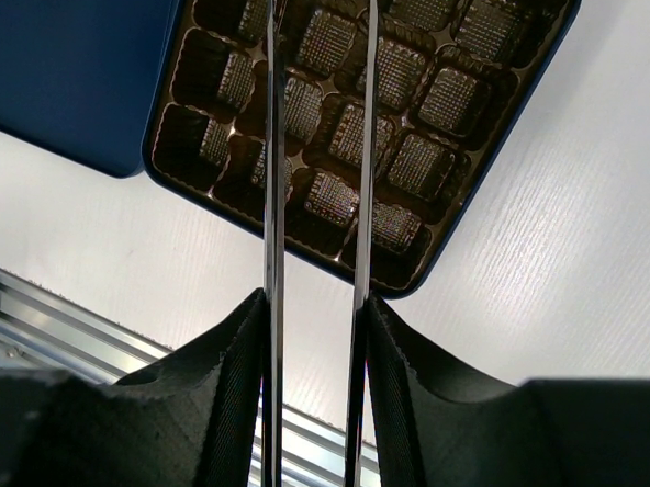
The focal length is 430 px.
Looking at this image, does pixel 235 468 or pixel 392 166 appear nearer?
pixel 235 468

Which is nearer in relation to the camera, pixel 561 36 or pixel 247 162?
pixel 561 36

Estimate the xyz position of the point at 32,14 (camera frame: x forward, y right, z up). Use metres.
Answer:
(0.308, -0.212, 0.166)

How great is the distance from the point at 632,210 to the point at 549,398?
27.2 centimetres

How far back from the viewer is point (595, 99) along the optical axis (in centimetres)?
23.9

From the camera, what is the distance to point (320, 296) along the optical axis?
31.4 centimetres

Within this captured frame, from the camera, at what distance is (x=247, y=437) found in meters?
0.097

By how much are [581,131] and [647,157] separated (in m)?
0.038

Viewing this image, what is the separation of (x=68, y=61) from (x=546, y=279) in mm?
365

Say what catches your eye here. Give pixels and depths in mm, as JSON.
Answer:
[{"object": "box", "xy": [432, 93], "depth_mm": 254}]

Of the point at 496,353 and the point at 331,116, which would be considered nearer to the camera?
the point at 331,116

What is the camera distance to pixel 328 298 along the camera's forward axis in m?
0.312

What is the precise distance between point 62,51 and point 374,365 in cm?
33.6

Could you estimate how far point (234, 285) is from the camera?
0.329m

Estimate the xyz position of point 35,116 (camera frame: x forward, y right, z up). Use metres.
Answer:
(0.332, -0.226, 0.099)

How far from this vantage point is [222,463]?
0.241ft

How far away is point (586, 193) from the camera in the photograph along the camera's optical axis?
253mm

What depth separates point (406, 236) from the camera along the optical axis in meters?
0.281
